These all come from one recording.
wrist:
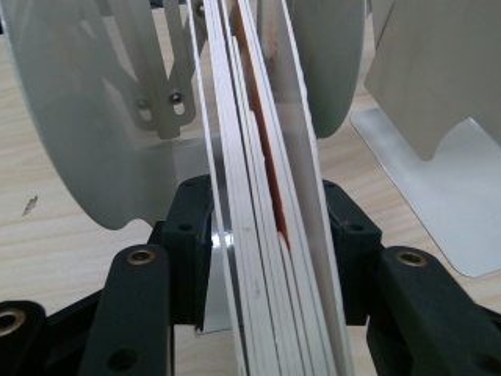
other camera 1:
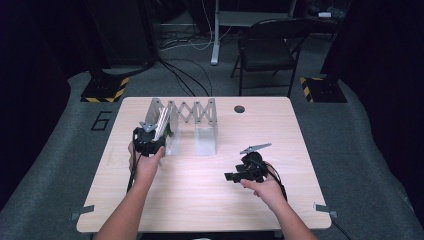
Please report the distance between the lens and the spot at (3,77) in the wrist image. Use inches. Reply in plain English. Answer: Relative to the camera, the spot at (3,77) in the wrist image sits at a depth of 11.4 in.
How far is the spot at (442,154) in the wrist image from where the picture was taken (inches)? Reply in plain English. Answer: From the lens, the spot at (442,154) in the wrist image is about 9.6 in away.
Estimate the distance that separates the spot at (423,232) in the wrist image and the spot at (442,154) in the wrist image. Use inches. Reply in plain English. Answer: The Euclidean distance from the spot at (423,232) in the wrist image to the spot at (442,154) in the wrist image measures 2.6 in.
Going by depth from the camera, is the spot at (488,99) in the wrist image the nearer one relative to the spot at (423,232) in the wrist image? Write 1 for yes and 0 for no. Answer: 1
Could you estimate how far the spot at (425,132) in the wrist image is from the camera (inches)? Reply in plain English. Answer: The spot at (425,132) in the wrist image has a depth from the camera of 8.2 in.
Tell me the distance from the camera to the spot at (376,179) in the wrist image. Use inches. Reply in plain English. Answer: The spot at (376,179) in the wrist image lies at roughly 9.2 in from the camera.
